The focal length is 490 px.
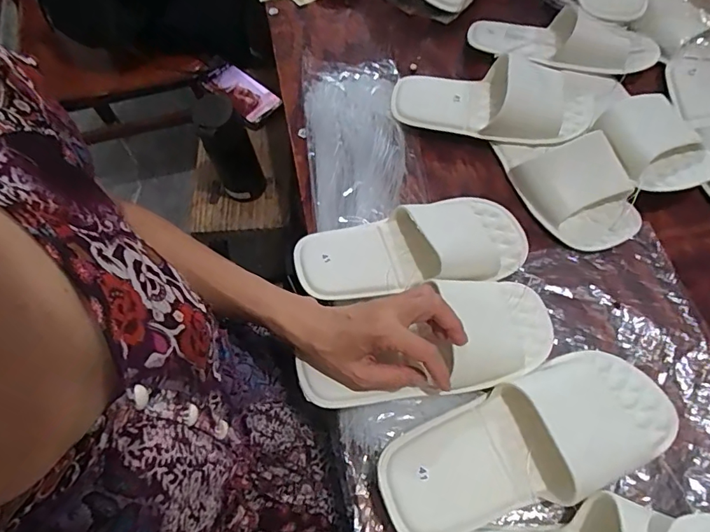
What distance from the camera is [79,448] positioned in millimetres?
217

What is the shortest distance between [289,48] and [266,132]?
7.68 inches

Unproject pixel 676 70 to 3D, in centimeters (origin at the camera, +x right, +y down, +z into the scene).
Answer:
(41.3, -25.1, 62.5)

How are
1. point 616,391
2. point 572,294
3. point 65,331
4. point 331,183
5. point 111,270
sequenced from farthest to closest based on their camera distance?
point 331,183
point 572,294
point 616,391
point 111,270
point 65,331

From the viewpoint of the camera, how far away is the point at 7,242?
8.06 inches

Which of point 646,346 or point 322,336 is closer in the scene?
point 322,336

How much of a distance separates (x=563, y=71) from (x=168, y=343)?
23.57 inches

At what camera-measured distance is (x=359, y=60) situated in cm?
67.1

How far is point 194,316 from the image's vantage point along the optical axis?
298 mm

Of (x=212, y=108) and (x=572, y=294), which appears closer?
(x=572, y=294)

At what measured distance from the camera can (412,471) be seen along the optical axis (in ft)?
1.337

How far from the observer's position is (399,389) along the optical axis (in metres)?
0.443

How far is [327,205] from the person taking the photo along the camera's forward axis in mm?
546

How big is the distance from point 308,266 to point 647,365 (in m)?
0.346

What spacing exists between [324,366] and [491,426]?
162 mm

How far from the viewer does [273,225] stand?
2.545ft

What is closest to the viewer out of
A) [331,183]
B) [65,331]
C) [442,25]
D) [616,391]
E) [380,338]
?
[65,331]

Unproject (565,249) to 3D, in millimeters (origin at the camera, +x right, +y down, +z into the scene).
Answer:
(228, -18, 529)

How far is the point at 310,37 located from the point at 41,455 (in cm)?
65.6

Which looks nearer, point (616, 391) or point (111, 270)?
point (111, 270)

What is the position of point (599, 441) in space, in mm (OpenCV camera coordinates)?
(210, 151, 418)

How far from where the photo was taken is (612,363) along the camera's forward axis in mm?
474

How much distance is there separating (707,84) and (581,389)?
45.1 centimetres
